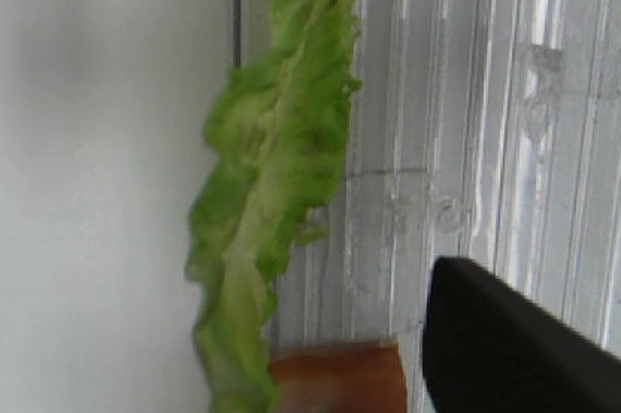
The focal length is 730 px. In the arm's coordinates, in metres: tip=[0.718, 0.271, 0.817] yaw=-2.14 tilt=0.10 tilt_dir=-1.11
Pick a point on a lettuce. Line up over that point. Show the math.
Lettuce: pixel (276, 182)
Spot straight below the gripper: (184, 146)
Offset right in the picture ≈ 0.024 m
Offset up in the picture ≈ -0.005 m
Picture right, in the arm's axes = (cos(yaw), sin(yaw)) = (cos(-2.14), sin(-2.14)) = (-0.539, -0.842)
Picture up, in the arm's axes = (-sin(yaw), cos(yaw)) = (0.842, -0.539)
Move = offset right × picture right + offset up × picture up = 0.024 × (-0.539, -0.842) + (-0.005) × (0.842, -0.539) = (-0.017, -0.018) m
New position = tip + move = (0.718, 0.271) + (-0.017, -0.018) = (0.701, 0.253) m
Distance to move = √((-0.017)² + (-0.018)²) = 0.025 m
Lined up before the move (within 0.02 m)? 0.025 ≥ 0.02, so no
